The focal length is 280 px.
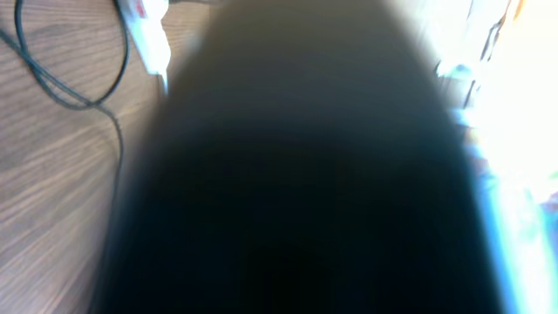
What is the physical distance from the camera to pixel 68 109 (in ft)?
1.074

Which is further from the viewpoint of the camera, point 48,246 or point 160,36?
point 160,36

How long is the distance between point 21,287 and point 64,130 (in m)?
0.168

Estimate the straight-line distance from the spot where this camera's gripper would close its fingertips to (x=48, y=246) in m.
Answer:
0.342

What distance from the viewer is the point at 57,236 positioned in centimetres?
32.4

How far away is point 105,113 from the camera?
39.2 cm

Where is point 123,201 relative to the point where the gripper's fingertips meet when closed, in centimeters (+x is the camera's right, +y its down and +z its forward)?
(-25.0, 3.8, 35.8)

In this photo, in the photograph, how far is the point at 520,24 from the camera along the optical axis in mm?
813

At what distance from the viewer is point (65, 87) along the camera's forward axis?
1.058 ft

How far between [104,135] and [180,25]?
0.348m

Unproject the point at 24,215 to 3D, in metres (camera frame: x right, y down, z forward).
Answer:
(-0.256, 0.059, 0.282)

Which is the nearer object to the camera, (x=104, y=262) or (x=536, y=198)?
(x=104, y=262)

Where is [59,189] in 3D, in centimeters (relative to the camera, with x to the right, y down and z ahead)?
(-25.4, 3.7, 32.3)

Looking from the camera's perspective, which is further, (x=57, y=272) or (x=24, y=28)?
(x=57, y=272)

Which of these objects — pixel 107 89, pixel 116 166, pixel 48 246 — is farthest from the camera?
pixel 116 166

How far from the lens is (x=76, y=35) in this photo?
332 mm

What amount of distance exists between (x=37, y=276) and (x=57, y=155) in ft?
0.428

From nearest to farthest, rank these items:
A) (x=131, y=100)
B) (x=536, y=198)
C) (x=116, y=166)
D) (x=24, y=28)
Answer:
(x=24, y=28)
(x=116, y=166)
(x=131, y=100)
(x=536, y=198)

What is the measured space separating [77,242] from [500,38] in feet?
3.694

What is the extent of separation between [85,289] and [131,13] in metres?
0.387

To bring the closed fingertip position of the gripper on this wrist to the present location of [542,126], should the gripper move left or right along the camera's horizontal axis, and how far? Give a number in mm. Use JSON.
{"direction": "right", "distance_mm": 878}

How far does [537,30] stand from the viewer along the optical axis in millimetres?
817

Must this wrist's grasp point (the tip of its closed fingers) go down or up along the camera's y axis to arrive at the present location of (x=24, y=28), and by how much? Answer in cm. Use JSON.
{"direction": "up", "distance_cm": 15.8}

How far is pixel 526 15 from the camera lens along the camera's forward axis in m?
0.803

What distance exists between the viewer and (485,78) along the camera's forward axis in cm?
88.0

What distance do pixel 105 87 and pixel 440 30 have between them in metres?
0.886

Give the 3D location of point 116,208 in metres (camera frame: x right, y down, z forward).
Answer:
(-0.253, 0.078, 0.435)
